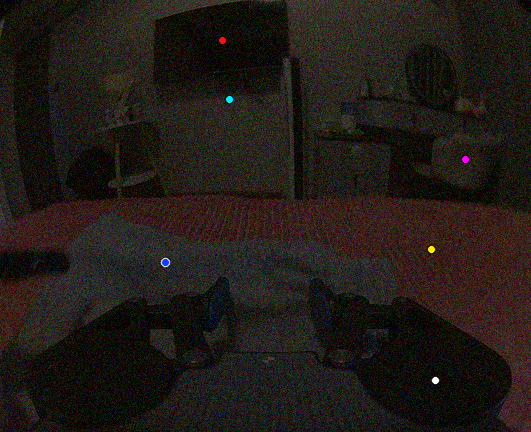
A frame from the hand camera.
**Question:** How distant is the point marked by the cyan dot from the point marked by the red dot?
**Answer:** roughly 0.456 metres

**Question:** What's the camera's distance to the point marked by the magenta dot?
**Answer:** I'd say 0.928 metres.

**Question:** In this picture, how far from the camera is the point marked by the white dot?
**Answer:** Its depth is about 0.043 metres.

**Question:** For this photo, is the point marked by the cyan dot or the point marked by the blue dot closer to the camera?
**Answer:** Should be the point marked by the blue dot.

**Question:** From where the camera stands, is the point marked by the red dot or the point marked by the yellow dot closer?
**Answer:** The point marked by the yellow dot is the nearer one.

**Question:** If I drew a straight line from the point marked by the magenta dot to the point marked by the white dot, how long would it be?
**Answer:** It's about 1.341 metres.

